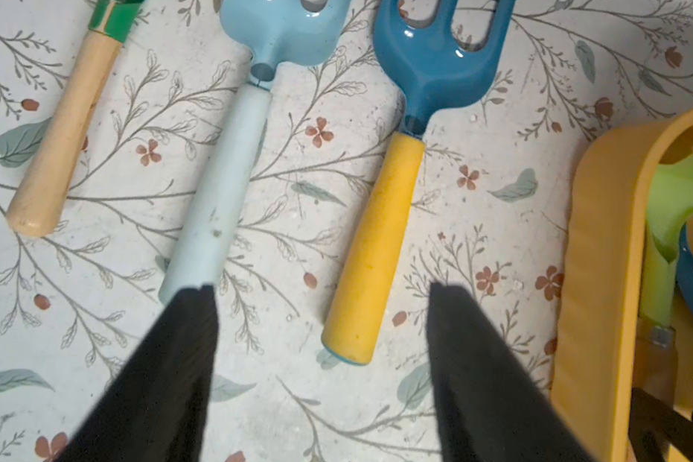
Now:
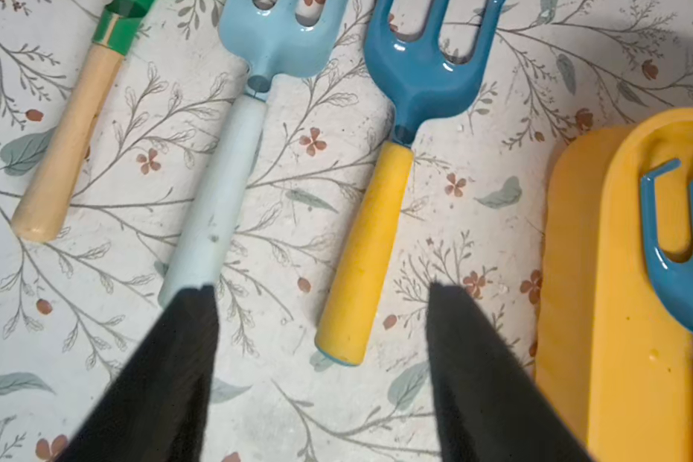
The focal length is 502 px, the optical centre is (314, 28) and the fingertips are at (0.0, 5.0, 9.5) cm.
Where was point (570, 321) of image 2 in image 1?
[596, 319]
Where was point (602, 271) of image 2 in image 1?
[631, 271]
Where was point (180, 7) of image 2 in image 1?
out of view
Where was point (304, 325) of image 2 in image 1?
[310, 321]
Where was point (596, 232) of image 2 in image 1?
[627, 230]
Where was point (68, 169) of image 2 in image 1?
[65, 160]
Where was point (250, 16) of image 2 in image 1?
[253, 1]
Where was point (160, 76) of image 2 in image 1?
[160, 64]
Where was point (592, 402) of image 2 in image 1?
[617, 405]
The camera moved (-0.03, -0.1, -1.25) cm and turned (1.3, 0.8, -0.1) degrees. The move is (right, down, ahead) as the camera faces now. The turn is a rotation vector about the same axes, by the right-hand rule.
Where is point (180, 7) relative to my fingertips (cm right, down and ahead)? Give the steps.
Match in image 1: out of view, so can't triangulate
Estimated depth: about 27.4 cm
Right of the camera = (x - centre x) * depth / focal length = (180 - 314) * 27.4 / 502 = -7.3 cm
Down from the camera = (y - centre y) * depth / focal length = (7 - 28) * 27.4 / 502 = -1.1 cm
Offset = (right, down, depth) - fingertips = (-7.3, -1.1, 27.4) - (0.0, 5.0, 9.5) = (-7.3, -6.1, 17.9) cm
Between the fingers? no
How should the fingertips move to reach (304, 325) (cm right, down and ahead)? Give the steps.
Match in image 1: (310, 321)
Lens distortion: small, but non-square pixels can throw off triangulation
Estimated depth: about 25.8 cm
Right of the camera: about -0.5 cm
Down from the camera: about 14.3 cm
Offset = (right, down, depth) - fingertips = (-0.5, 14.3, 25.8) - (0.0, 5.0, 9.5) = (-0.5, 9.3, 16.3) cm
Between the fingers? no
